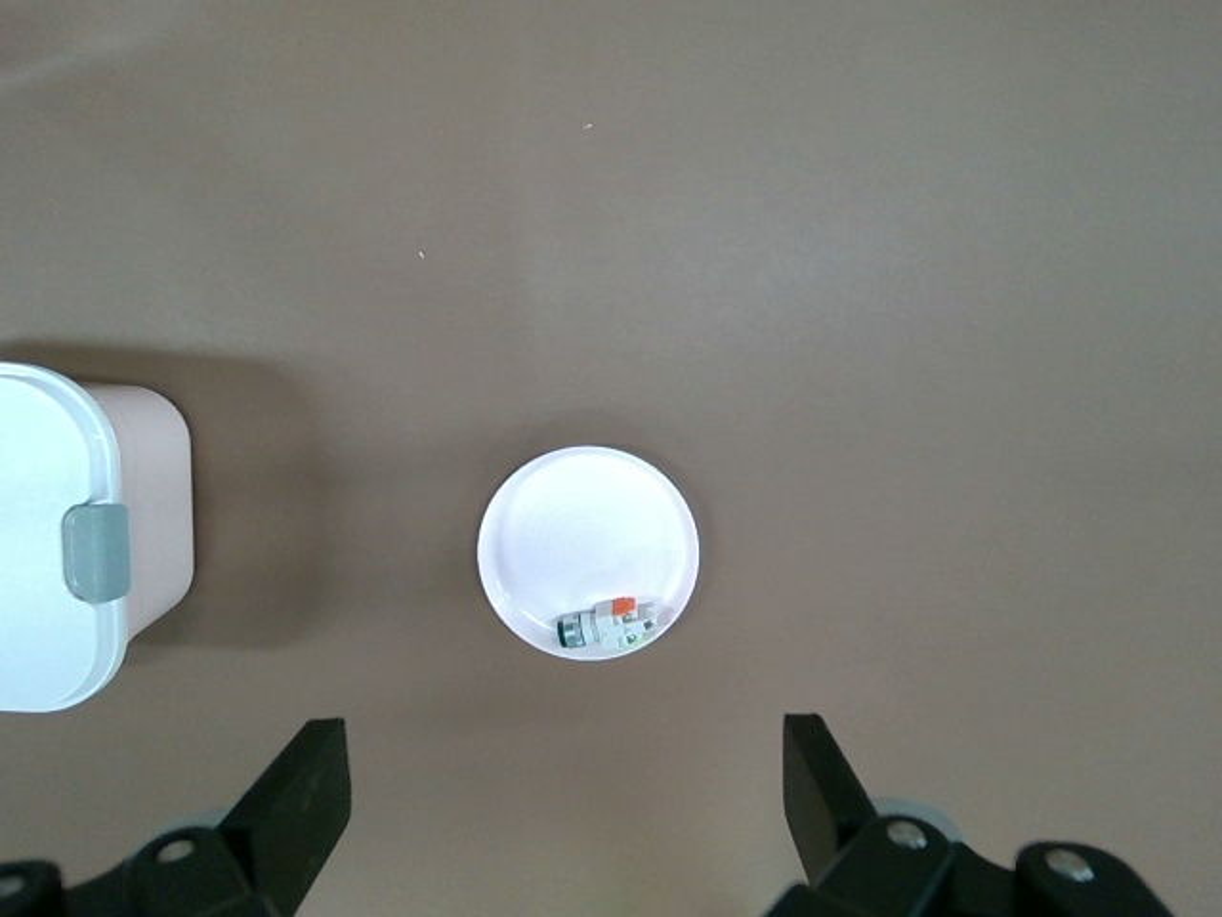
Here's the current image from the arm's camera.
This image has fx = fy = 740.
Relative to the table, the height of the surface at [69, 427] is fifteen centimetres.
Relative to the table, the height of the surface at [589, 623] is three centimetres.
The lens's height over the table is sixty-one centimetres.
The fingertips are forty-six centimetres off the table.
